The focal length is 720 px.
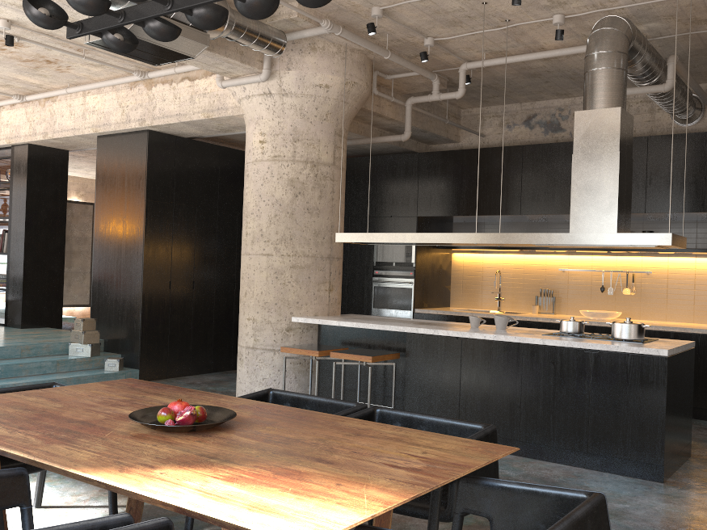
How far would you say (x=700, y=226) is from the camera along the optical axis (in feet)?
27.3

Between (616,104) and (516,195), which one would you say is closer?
(616,104)

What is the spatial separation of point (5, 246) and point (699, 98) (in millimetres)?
9726

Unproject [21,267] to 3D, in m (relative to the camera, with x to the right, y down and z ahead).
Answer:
(-4.59, 0.04, 10.07)

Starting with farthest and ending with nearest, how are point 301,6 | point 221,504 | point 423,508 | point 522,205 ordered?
point 522,205 > point 301,6 > point 423,508 > point 221,504

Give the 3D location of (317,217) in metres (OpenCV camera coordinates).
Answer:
(-0.37, -0.48, 7.27)

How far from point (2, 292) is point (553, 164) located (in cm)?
864

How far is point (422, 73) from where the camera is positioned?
7.65 metres

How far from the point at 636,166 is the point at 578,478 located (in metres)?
4.08

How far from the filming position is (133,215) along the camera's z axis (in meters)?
8.75

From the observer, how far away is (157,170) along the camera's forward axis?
28.7ft

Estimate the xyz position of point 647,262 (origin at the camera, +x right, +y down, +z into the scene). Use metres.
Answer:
(3.61, -0.04, 8.68)

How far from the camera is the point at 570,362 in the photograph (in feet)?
17.8

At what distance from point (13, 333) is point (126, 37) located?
6.90 meters

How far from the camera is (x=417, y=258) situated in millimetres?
9485

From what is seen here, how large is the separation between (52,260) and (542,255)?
688 centimetres

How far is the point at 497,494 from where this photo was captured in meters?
2.50

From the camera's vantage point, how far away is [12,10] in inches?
259

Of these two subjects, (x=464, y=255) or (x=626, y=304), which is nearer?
(x=626, y=304)

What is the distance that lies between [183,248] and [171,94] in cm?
195

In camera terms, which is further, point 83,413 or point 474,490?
point 83,413

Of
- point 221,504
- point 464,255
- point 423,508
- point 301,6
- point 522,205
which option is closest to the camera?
point 221,504

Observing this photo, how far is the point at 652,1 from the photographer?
593 centimetres
